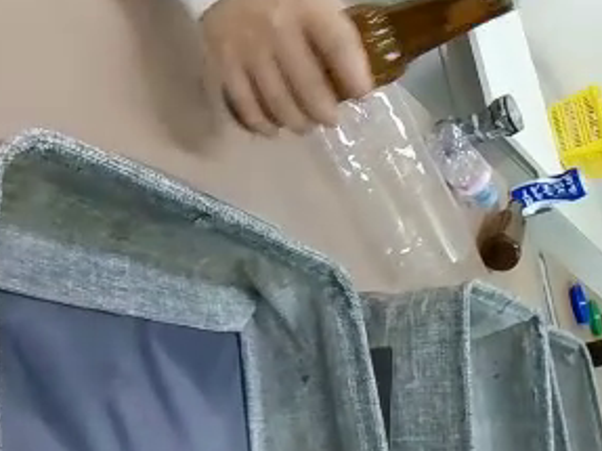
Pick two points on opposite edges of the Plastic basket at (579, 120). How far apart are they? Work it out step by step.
Physical span ~ 27.3 cm
Edge pixels: (571, 98), (599, 177)
Span in the image = sqrt((599 - 571)**2 + (177 - 98)**2) = 84 px
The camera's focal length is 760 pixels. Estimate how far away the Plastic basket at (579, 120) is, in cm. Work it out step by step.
Distance from the camera = focal length * physical span / span in the image = 760 * 27.3 / 84 = 247.0 cm
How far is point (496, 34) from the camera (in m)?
1.55
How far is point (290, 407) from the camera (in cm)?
48.9
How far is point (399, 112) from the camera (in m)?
0.85
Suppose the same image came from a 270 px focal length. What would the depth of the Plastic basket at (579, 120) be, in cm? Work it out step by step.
Distance from the camera = focal length * physical span / span in the image = 270 * 27.3 / 84 = 87.8 cm
